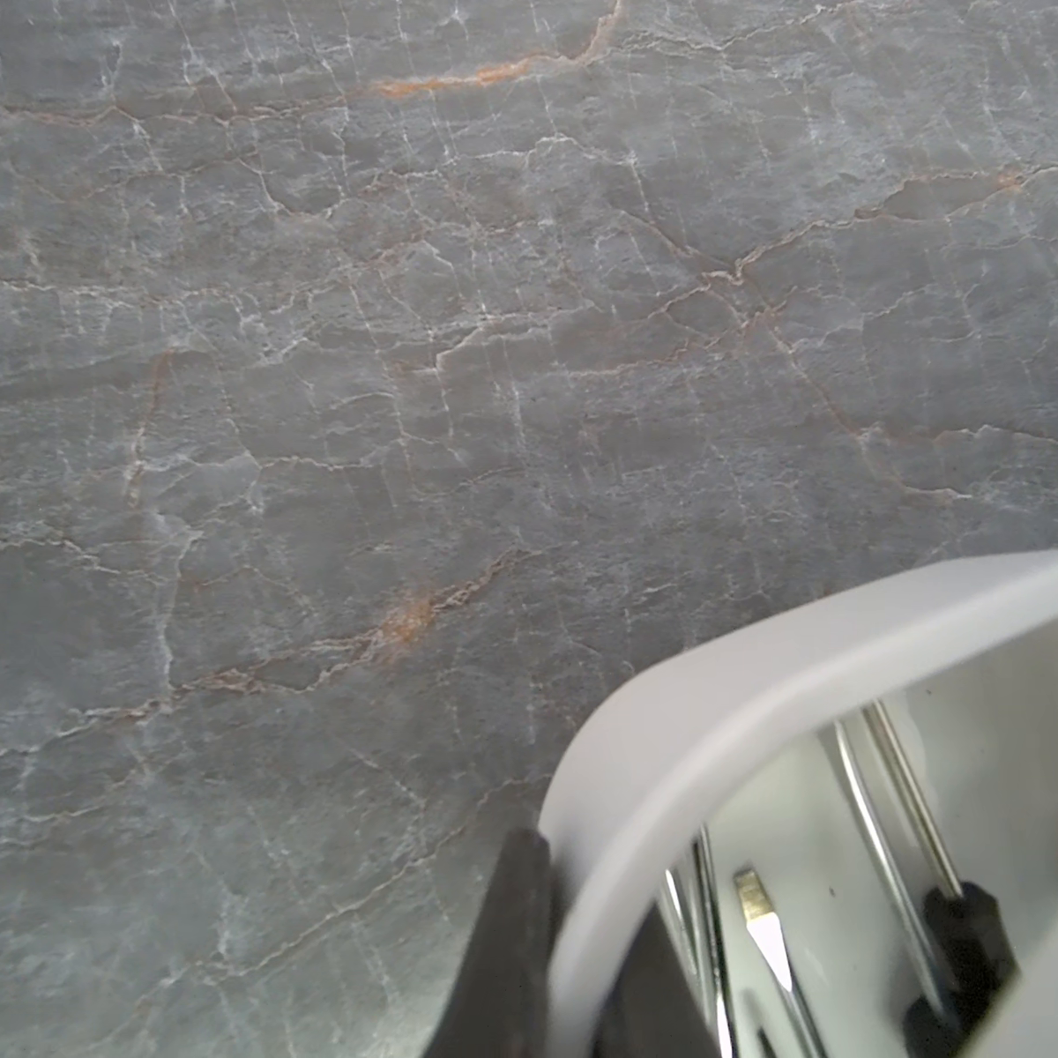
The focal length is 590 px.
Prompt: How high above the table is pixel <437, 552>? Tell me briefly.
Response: It's 0.0 centimetres up.

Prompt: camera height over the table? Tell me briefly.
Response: The camera is at 17.2 centimetres.

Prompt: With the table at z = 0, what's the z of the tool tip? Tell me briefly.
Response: The tips are 6.9 centimetres up.

